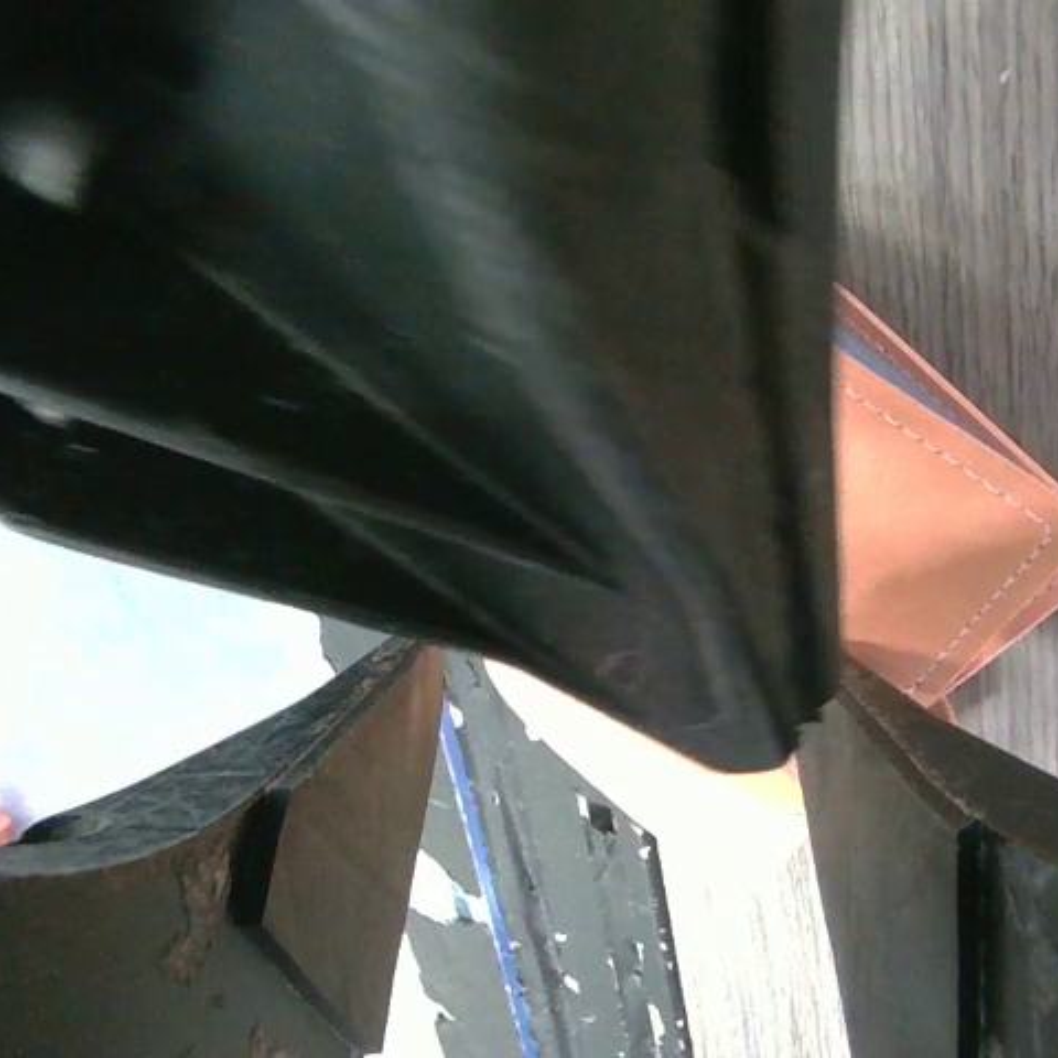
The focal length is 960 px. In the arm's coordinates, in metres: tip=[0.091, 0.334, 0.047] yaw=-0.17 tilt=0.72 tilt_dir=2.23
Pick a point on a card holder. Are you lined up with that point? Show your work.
Card holder: pixel (973, 545)
Going straight down, the gripper lands at: (736, 563)
Gap right in the picture ≈ 0.048 m
Gap up in the picture ≈ 0.027 m
Picture right, in the arm's axes = (cos(yaw), sin(yaw)) = (cos(-0.17), sin(-0.17)) = (0.986, -0.169)
Picture up, in the arm's axes = (-sin(yaw), cos(yaw)) = (0.169, 0.986)
Move = gap right * picture right + gap up * picture up = 0.048 * (0.986, -0.169) + 0.027 * (0.169, 0.986) = (0.052, 0.019) m
Goal = tip + move = (0.091, 0.334) + (0.052, 0.019) = (0.143, 0.353) m
Distance to move = sqrt(0.052^2 + 0.019^2) = 0.055 m
Lined up (within 0.02 m)? 0.055 >= 0.02, so no
